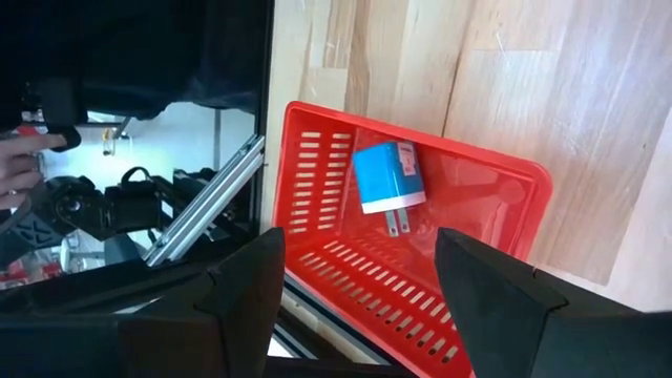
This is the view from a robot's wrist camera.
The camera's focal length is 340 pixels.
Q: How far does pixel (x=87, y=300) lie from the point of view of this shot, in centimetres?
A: 23.6
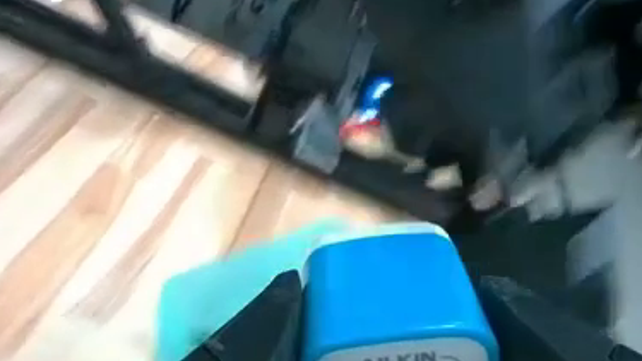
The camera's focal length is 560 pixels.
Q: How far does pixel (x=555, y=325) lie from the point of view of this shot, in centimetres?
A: 8.0
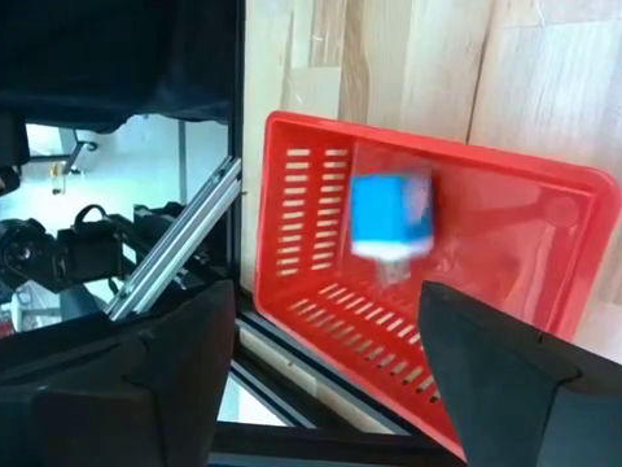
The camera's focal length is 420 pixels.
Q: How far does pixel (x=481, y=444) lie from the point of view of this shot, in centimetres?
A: 8.0
